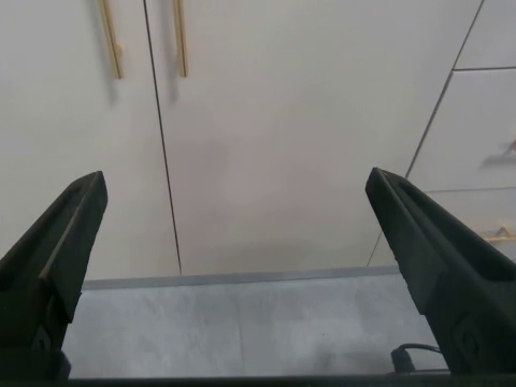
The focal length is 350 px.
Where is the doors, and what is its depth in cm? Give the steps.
Location: (301, 128)
Edges: (170, 137), (418, 137)
Apparent span = 418 - 170 = 248 px
Physical span: about 38.0 cm
Distance from the camera = focal length * physical span / apparent span = 350 * 38.0 / 248 = 53.6 cm
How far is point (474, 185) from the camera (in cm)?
61.2
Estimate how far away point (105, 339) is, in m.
0.73
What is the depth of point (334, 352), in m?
0.71
